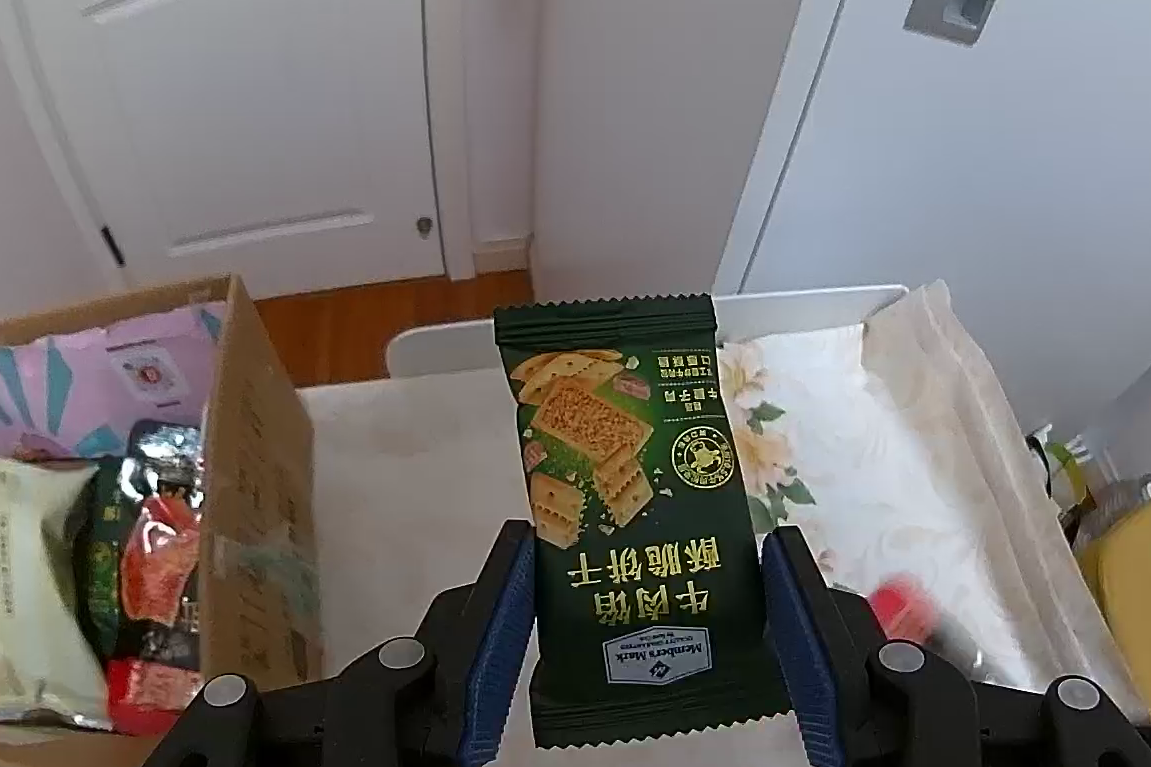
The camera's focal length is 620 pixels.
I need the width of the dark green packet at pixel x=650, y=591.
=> 4.2 cm
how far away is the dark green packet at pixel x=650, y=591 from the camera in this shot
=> 11.4 cm
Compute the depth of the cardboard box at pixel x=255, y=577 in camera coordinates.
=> 15.3 cm
